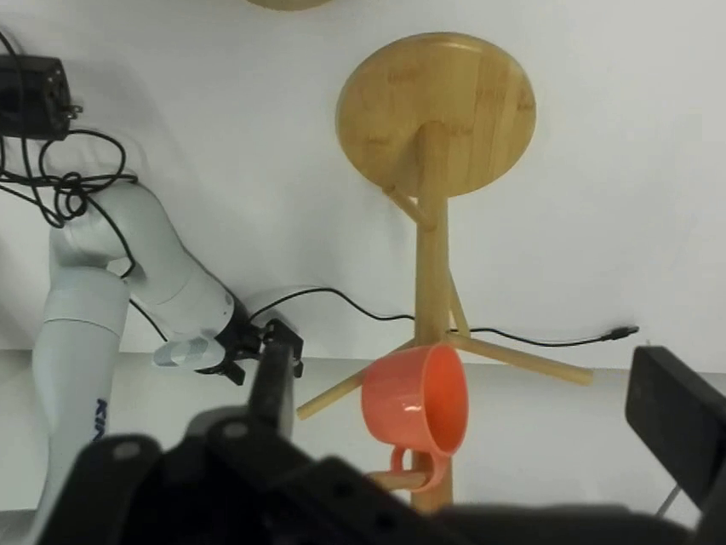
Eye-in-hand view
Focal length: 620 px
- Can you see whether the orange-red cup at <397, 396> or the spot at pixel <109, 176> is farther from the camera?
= spot at pixel <109, 176>
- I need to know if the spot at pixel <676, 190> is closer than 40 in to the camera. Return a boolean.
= true
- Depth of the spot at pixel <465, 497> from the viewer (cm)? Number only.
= 79.4
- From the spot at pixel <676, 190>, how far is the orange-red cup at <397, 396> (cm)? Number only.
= 41.0
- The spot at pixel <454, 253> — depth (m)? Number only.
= 0.687
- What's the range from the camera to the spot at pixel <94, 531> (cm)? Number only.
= 8.7
